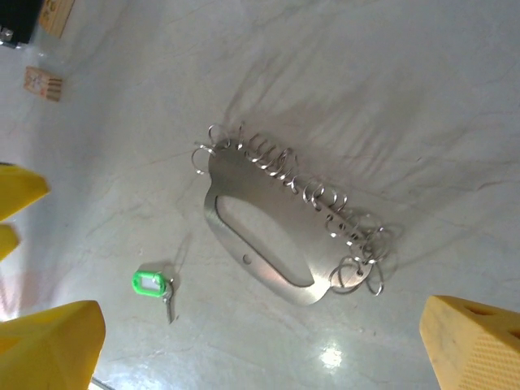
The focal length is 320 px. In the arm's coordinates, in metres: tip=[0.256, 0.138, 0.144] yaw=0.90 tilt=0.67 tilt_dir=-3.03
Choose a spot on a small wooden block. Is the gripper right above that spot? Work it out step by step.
Small wooden block: pixel (41, 83)
Spot straight below the gripper: (360, 248)
Offset right in the image ~ -0.366 m
Offset up in the image ~ 0.175 m
Image right, in the arm's axes = (cos(yaw), sin(yaw)) = (cos(0.90), sin(0.90)) = (0.622, 0.783)
Image up, in the arm's axes = (-sin(yaw), cos(yaw)) = (-0.783, 0.622)
Move = offset right * image right + offset up * image up = -0.366 * (0.622, 0.783) + 0.175 * (-0.783, 0.622) = (-0.365, -0.178) m
Target = tip + move = (0.256, 0.138) + (-0.365, -0.178) = (-0.109, -0.040) m
Distance to move = sqrt((-0.365)**2 + (-0.178)**2) = 0.406 m
Lined up (within 0.02 m)? 0.406 >= 0.02, so no
